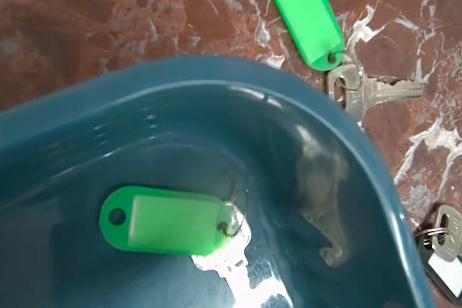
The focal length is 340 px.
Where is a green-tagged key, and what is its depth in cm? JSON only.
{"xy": [164, 220], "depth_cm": 12.3}
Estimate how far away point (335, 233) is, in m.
0.103
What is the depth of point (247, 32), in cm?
13.8
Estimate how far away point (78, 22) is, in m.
0.120
